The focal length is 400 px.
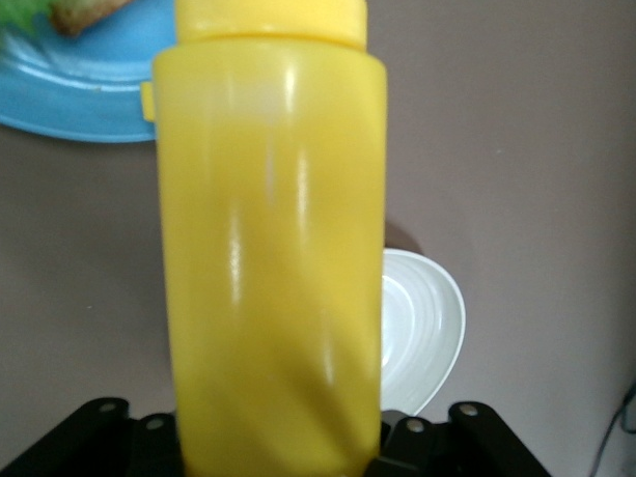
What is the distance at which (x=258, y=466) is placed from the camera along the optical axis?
3.27 inches

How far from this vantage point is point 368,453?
0.094 meters

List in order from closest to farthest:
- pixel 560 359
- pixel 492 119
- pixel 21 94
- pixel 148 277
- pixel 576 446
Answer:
1. pixel 21 94
2. pixel 148 277
3. pixel 492 119
4. pixel 560 359
5. pixel 576 446

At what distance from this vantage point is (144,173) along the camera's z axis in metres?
0.210

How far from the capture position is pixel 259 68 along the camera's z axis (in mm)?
71

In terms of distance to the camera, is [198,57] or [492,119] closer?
[198,57]

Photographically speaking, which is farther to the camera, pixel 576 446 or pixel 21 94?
pixel 576 446

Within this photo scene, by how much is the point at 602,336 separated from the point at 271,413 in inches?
20.69

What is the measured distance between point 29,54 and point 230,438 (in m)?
0.174

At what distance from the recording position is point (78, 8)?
0.154 metres

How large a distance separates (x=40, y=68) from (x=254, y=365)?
0.166 m

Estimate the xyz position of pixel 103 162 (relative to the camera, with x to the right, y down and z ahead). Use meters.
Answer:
(-0.107, -0.038, 0.200)

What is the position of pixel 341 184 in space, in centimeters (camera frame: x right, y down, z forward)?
(0.5, -1.1, 7.8)

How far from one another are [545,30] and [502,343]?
0.281m

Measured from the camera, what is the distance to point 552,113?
0.957ft

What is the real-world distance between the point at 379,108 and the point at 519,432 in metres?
0.552

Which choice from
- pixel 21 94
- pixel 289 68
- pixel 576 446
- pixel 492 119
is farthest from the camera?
pixel 576 446

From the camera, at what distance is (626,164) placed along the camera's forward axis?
348 millimetres

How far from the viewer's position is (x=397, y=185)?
0.270 metres

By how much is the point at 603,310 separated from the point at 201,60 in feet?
1.691

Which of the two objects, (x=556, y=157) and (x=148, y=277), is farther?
(x=556, y=157)

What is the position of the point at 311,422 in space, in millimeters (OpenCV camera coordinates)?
(-1, 39, 84)

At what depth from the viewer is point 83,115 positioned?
0.568 ft
